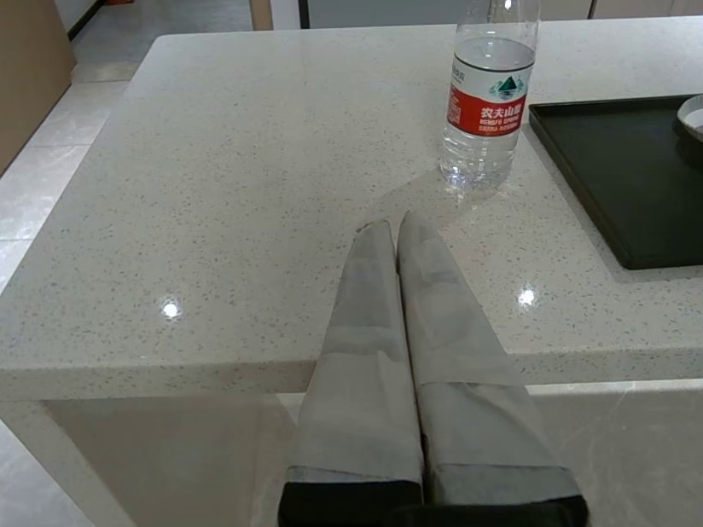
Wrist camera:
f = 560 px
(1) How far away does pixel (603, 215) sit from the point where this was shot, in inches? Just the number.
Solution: 17.7
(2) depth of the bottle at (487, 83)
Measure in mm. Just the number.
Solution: 426
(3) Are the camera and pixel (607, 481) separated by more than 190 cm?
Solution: No.
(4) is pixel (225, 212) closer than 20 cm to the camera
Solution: No.
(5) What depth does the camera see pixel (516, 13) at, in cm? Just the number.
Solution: 39.6
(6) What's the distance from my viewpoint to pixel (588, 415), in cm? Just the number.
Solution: 128.8
